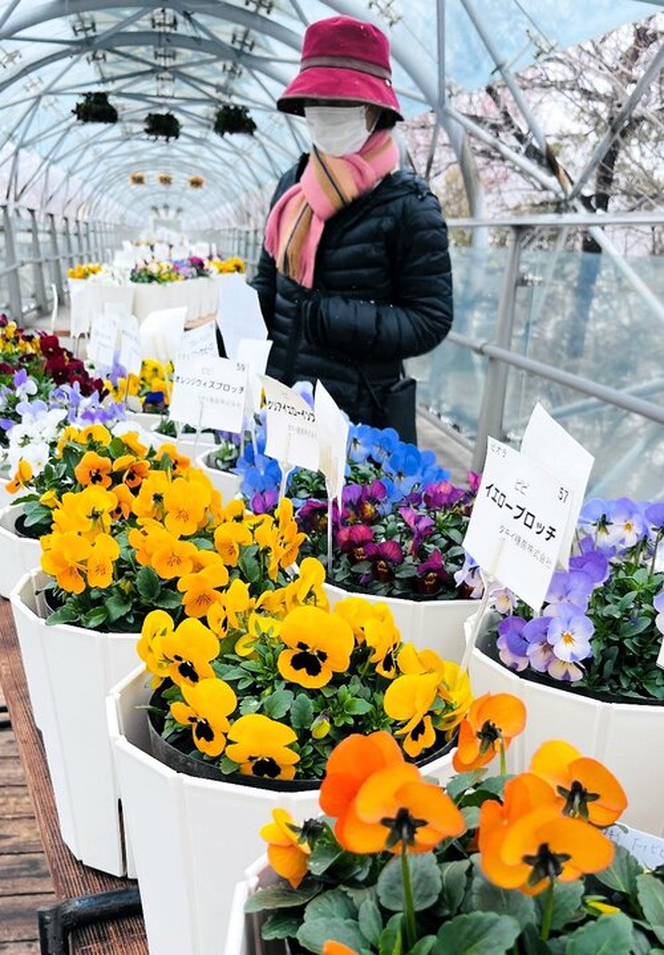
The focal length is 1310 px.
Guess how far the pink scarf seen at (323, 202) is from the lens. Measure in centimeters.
283.4cm
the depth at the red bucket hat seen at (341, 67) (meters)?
2.694m
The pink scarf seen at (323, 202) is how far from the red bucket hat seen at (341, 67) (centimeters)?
28.8cm
